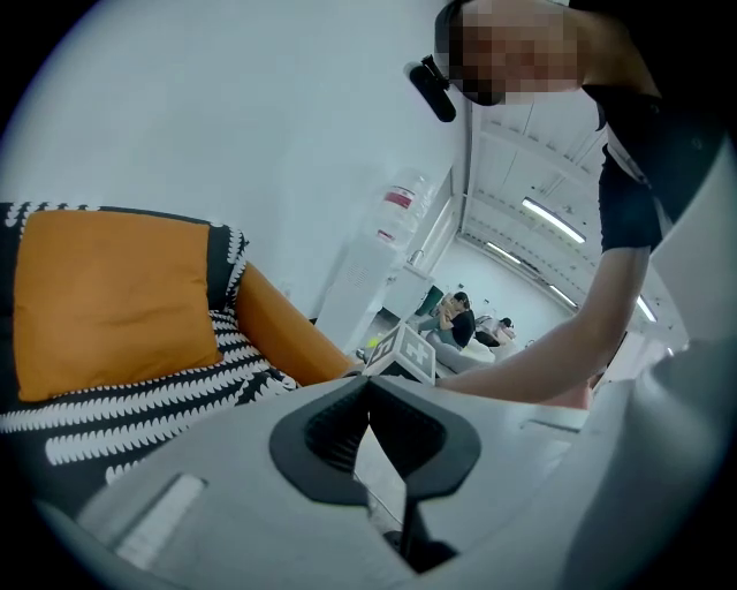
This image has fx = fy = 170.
Query: Am I right that pixel (290, 138) is closer to the camera than pixel (431, 181), or not?
Result: Yes
Query: Depth estimate for pixel (458, 148), please. Report lengths in inches. Just the number.
Result: 77.2
Query: From where the camera stands, is pixel (244, 290) or pixel (258, 376) closer?
Result: pixel (258, 376)
Query: Find out if pixel (461, 196) is farther than 300 inches from the camera
Result: No
Query: How much distance separates the camera from pixel (339, 242)? Report lengths in inches. Just the number.
Result: 43.6
Query: Give the 3D distance separating pixel (431, 181) and pixel (458, 148). Report lengths in inches. Just the number.
Result: 78.1
